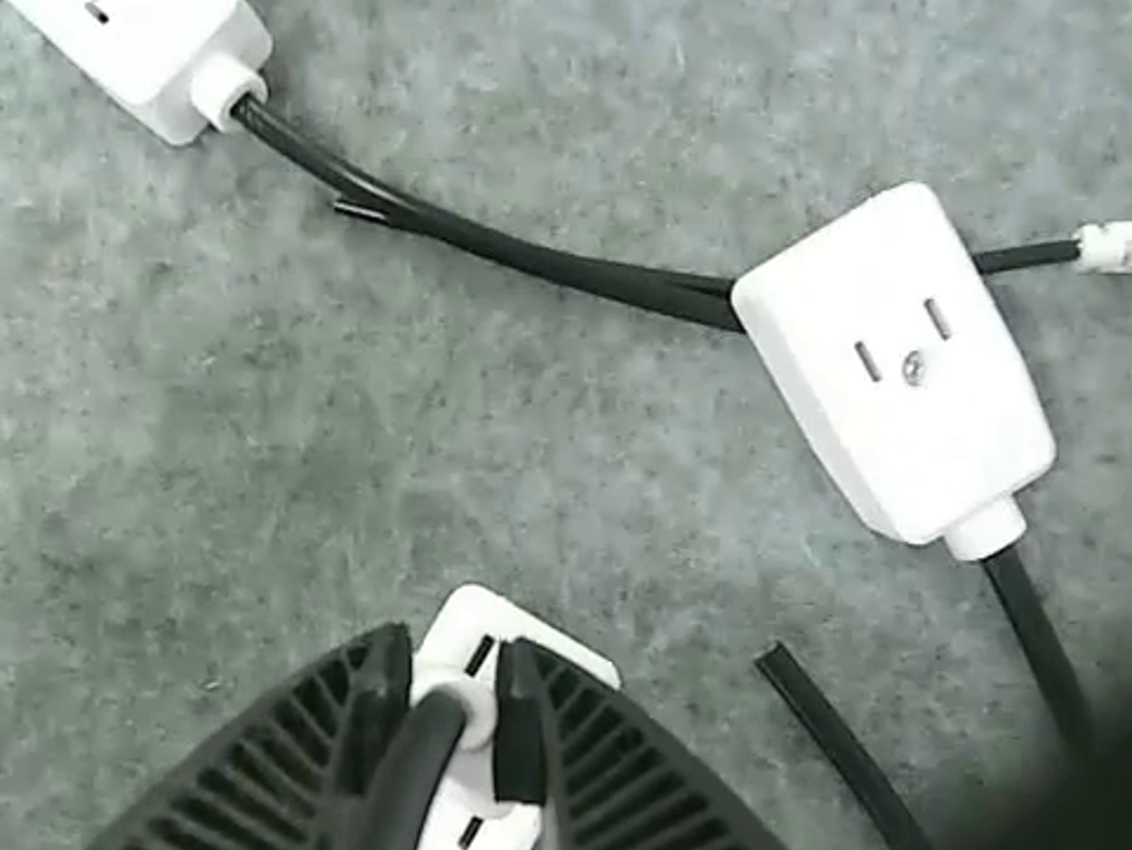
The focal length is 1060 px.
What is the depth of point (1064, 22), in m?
0.193
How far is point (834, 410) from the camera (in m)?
0.160
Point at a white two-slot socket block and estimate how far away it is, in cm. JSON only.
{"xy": [476, 844], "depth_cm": 15.6}
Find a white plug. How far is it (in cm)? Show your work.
Pixel: (871, 321)
Opposite edges: (822, 229), (1000, 547)
Span in pixels = sqrt((1000 - 822)**2 + (547 - 229)**2) = 364 px
True span ~ 5.7 cm
Distance from the camera = focal length * true span / span in pixels = 1060 * 5.7 / 364 = 16.6 cm
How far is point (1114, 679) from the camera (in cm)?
17.1
